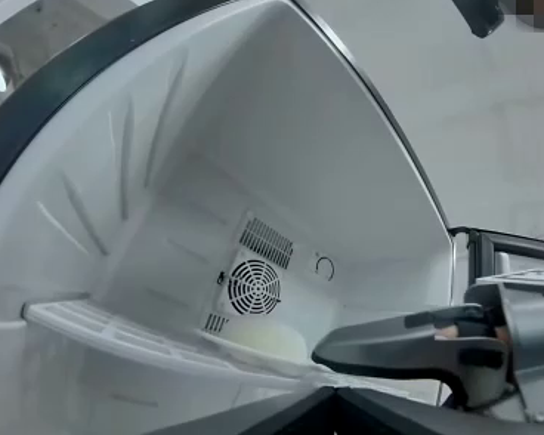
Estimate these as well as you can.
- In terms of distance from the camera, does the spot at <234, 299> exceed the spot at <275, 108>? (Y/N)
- Y
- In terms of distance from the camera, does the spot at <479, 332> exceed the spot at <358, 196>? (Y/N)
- N
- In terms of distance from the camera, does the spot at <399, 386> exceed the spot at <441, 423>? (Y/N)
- Y
